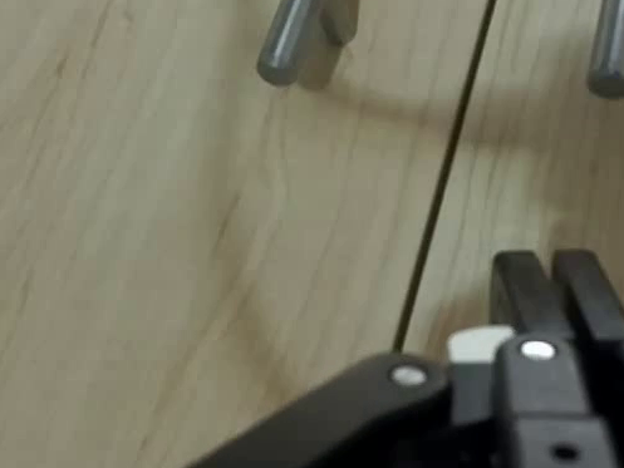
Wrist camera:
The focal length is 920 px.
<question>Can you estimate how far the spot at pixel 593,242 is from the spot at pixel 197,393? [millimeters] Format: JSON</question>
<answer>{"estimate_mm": 112}</answer>
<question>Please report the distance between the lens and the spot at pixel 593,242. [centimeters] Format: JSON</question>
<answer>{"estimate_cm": 23.6}</answer>
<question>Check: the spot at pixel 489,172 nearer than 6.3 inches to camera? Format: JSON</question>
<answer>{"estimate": false}</answer>
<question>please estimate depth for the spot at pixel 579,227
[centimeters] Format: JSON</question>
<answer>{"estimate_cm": 23.9}</answer>
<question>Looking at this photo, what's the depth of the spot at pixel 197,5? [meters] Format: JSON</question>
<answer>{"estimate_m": 0.328}</answer>
